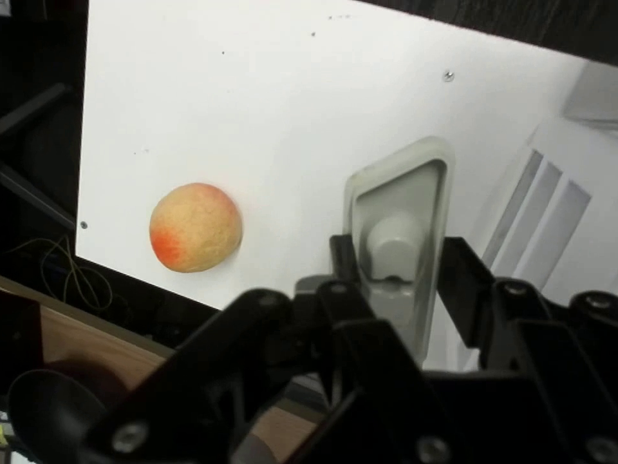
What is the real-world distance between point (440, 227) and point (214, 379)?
0.097 m

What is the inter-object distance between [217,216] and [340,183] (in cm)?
10.4

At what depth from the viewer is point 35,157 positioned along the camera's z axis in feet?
4.558

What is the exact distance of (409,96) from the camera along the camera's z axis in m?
0.357

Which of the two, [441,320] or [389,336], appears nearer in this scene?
[389,336]

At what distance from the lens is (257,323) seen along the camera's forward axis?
108mm

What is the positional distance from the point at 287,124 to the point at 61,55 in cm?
113.7

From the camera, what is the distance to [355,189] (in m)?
0.155

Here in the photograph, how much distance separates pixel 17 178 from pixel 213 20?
1.181 m

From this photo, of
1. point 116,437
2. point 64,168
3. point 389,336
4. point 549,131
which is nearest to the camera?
point 116,437

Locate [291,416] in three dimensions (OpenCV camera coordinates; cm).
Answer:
(-2.2, 23.0, 58.8)

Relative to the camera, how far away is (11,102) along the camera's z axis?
1.347 meters

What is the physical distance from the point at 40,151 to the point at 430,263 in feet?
4.864

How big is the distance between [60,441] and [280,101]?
0.556 meters

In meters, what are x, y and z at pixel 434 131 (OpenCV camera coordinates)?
(0.096, -0.076, 0.360)

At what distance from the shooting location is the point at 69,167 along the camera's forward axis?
137.1 cm

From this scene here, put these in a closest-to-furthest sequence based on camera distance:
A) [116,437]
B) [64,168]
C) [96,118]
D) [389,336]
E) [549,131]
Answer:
1. [116,437]
2. [389,336]
3. [549,131]
4. [96,118]
5. [64,168]

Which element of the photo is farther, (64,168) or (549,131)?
(64,168)

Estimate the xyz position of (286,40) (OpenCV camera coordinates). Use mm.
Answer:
(-18, -149, 368)

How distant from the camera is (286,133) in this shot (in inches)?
15.36

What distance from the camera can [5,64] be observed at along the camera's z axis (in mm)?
1307

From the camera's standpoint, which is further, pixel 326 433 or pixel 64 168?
pixel 64 168

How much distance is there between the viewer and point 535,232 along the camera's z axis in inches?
10.02
